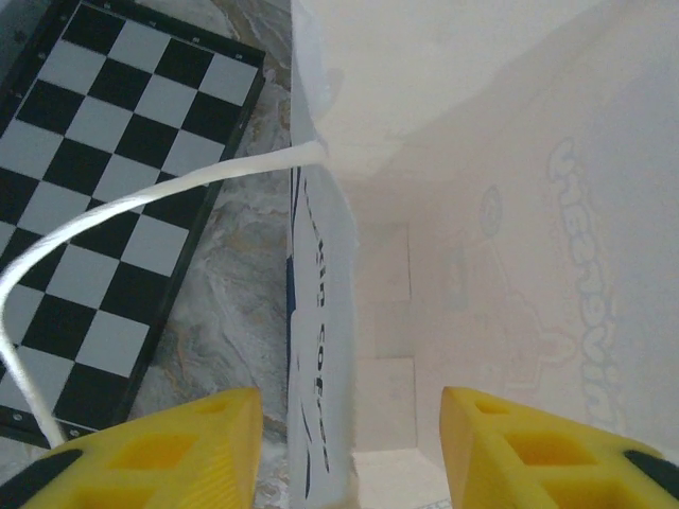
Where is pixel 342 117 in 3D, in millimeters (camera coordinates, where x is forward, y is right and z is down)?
(215, -1, -71)

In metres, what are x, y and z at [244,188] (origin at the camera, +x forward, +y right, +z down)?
(0.391, -0.094, -0.063)

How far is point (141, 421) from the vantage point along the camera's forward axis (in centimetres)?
7.3

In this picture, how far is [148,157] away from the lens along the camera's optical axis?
0.340 m

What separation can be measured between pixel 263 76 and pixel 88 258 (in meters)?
0.228

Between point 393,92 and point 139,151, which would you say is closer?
point 393,92

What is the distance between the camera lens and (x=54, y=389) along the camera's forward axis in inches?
11.67

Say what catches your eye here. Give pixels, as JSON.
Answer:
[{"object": "bag", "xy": [509, 212]}]

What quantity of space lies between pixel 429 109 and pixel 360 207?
6.11 inches

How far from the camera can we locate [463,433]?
76 millimetres

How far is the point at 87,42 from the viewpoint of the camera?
350mm

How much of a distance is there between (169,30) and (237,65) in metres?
0.067

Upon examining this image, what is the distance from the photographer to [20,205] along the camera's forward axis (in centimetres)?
31.6

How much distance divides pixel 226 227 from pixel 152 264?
3.05 inches

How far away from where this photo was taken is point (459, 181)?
28.7cm

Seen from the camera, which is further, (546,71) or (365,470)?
(365,470)

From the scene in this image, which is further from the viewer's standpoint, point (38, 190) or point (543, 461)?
point (38, 190)

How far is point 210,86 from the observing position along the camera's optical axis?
36.2cm
